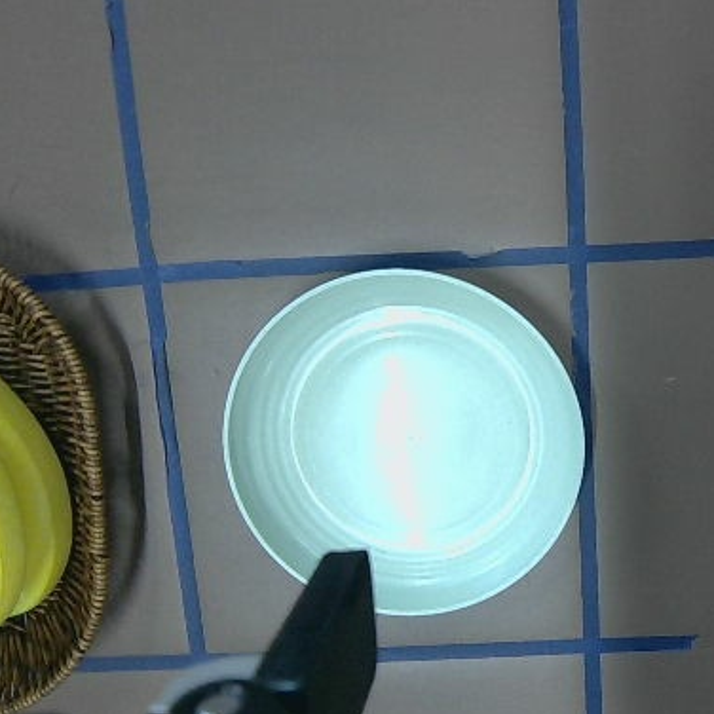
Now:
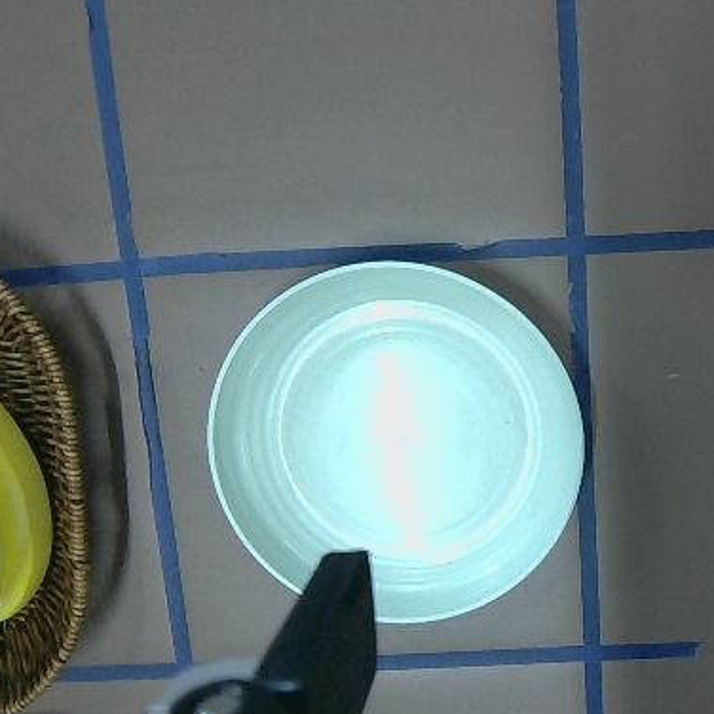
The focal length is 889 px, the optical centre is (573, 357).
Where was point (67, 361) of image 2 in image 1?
[87, 363]
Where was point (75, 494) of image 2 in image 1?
[95, 491]
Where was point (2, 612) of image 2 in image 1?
[25, 603]
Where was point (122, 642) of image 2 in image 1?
[139, 634]
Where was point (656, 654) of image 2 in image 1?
[653, 647]
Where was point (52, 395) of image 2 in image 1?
[73, 396]
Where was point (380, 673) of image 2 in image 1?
[385, 666]
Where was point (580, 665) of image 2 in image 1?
[579, 657]
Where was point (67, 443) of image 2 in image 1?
[88, 441]
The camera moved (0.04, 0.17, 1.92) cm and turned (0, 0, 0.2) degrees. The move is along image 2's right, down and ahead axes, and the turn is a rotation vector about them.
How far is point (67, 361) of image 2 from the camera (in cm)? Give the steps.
Same point in image 1: (87, 363)
Lens distortion: small
Corrected for the turn = (87, 363) rotated by (0, 0, -0.2) degrees = (87, 365)
Shift in x = 87 - 67 = 20 px
Pixels from centre = 87 - 573 = -486 px
Depth = (focal length * move right - pixels from centre * move ahead) / shift = (889 * 0.04 - (-486) * 1.92) / 20 = (35.56 - (-933.12)) / 20 = 968.68 / 20 = 48.4 cm
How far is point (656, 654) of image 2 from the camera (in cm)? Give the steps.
Same point in image 1: (653, 647)
Lens distortion: small
Corrected for the turn = (653, 647) rotated by (0, 0, -0.2) degrees = (654, 647)
Shift in y = 647 - 654 = -7 px, too small to triangulate
Depth by eye ≈ 51.8 cm
